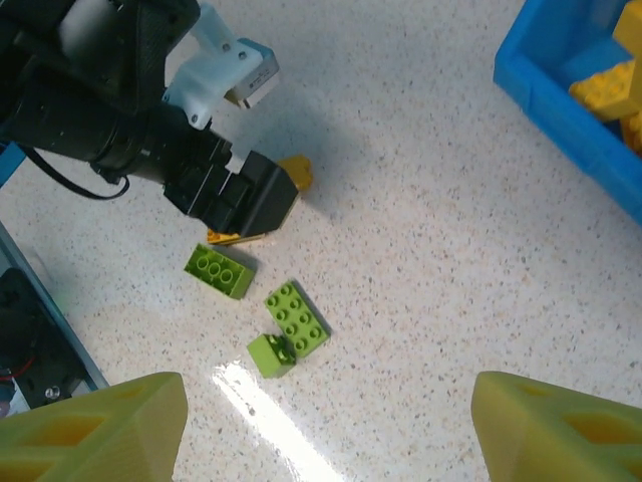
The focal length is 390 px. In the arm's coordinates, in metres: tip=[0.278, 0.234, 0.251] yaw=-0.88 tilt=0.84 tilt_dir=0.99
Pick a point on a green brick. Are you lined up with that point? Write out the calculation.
Green brick: at (228, 276)
Spot straight below the gripper: (423, 384)
Offset right in the image ≈ -0.173 m
Offset up in the image ≈ 0.099 m
Image right, in the arm's axes = (cos(yaw), sin(yaw)) = (cos(-0.88), sin(-0.88)) = (0.637, -0.771)
Image up, in the arm's axes = (-sin(yaw), cos(yaw)) = (0.771, 0.637)
Move = offset right × image right + offset up × image up = -0.173 × (0.637, -0.771) + 0.099 × (0.771, 0.637) = (-0.034, 0.196) m
Target = tip + move = (0.278, 0.234) + (-0.034, 0.196) = (0.244, 0.430) m
Length of the move = √((-0.034)² + 0.196²) = 0.199 m
Lined up (within 0.02 m)? 0.199 ≥ 0.02, so no
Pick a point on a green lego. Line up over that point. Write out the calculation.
Green lego: at (271, 355)
Spot straight below the gripper: (423, 384)
Offset right in the image ≈ -0.117 m
Offset up in the image ≈ 0.023 m
Image right, in the arm's axes = (cos(yaw), sin(yaw)) = (cos(-0.88), sin(-0.88)) = (0.637, -0.771)
Image up, in the arm's axes = (-sin(yaw), cos(yaw)) = (0.771, 0.637)
Move = offset right × image right + offset up × image up = -0.117 × (0.637, -0.771) + 0.023 × (0.771, 0.637) = (-0.057, 0.105) m
Target = tip + move = (0.278, 0.234) + (-0.057, 0.105) = (0.221, 0.339) m
Length of the move = √((-0.057)² + 0.105²) = 0.119 m
Lined up already (within 0.02 m)? 0.119 ≥ 0.02, so no
